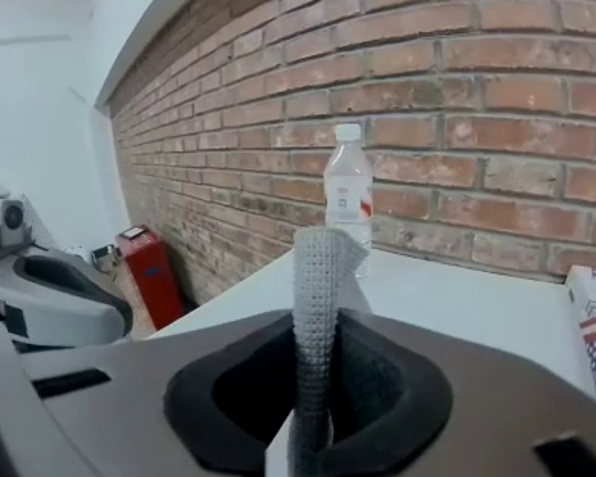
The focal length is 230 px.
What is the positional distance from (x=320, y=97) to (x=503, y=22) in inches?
12.96

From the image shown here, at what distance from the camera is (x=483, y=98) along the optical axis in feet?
0.732

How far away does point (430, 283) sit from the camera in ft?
1.061

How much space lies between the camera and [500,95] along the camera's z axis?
0.678ft

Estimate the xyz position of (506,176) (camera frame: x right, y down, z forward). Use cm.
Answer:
(29.5, -7.6, 24.6)

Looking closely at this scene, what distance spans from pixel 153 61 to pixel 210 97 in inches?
22.96

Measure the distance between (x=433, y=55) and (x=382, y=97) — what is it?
10.3 cm

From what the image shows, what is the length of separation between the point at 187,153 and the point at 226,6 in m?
0.523

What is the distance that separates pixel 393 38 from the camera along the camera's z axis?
258 millimetres

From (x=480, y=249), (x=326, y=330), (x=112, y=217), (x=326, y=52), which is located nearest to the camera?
(x=326, y=330)

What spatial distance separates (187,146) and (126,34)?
1.842 ft

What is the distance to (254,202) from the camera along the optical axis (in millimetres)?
621

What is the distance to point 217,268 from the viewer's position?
3.071 ft

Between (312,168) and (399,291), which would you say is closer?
(399,291)

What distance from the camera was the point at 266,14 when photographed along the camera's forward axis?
14.51 inches

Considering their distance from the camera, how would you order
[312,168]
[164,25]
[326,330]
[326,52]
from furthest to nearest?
1. [164,25]
2. [312,168]
3. [326,52]
4. [326,330]

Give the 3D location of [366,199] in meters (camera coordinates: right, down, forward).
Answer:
(0.085, -0.047, 0.277)

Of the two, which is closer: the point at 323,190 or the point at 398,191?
the point at 398,191

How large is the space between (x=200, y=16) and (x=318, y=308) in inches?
34.63

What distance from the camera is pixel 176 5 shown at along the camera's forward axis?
0.468 m

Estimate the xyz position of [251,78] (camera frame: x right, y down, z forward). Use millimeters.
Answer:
(-120, -378, 467)

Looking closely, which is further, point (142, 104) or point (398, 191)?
point (142, 104)

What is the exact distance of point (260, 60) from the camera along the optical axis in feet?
1.410
